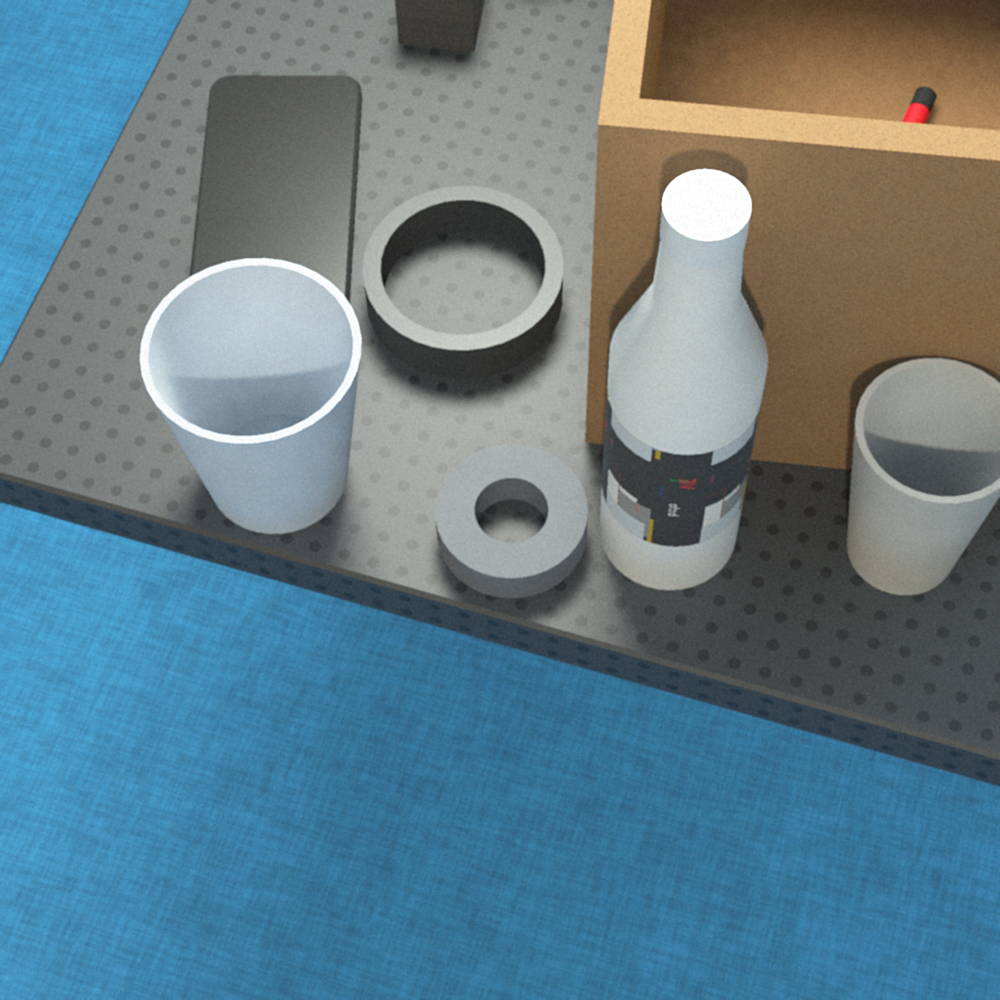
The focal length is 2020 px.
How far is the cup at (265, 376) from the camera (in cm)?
89.9
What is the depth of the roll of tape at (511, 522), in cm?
91.1
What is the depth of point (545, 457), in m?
0.884
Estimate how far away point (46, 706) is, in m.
1.733
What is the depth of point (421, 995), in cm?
160.6
